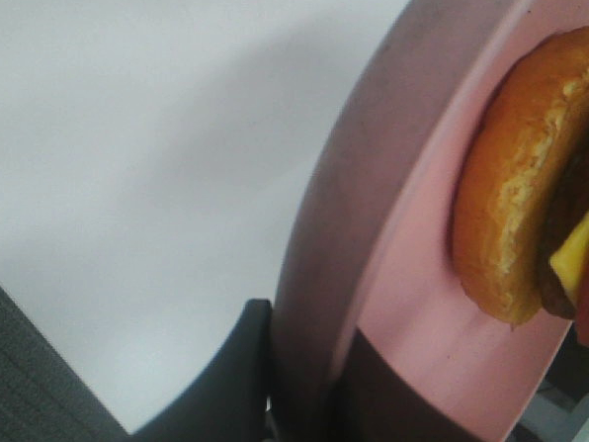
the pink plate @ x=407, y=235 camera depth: 0.139 m
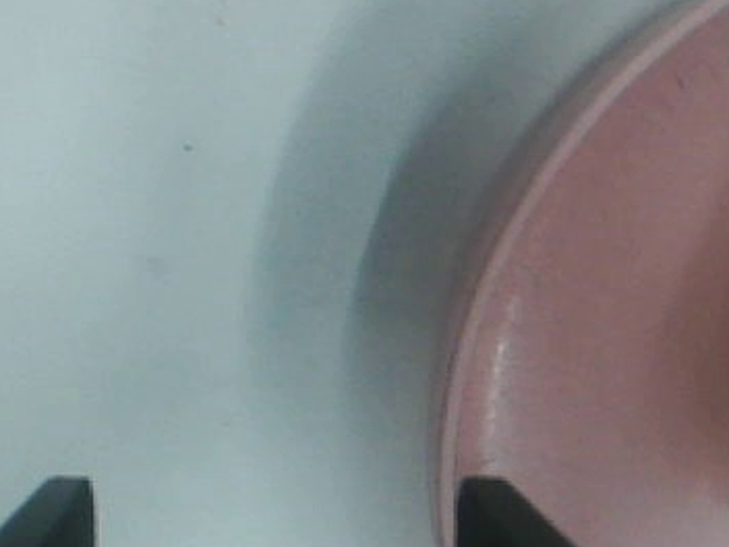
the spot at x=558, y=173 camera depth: 0.218 m
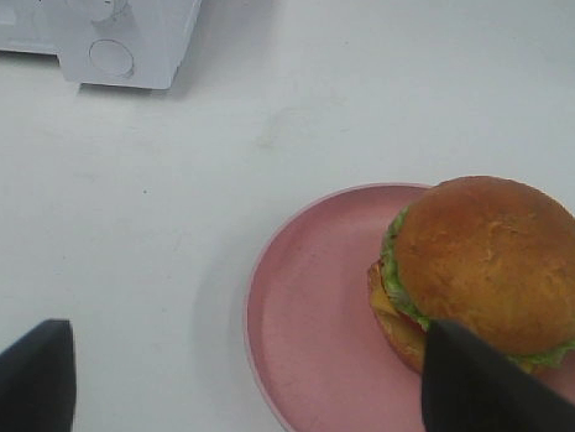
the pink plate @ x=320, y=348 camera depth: 0.384 m
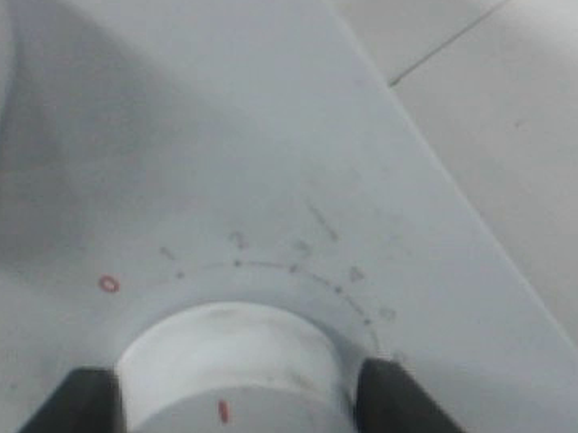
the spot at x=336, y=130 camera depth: 0.108 m
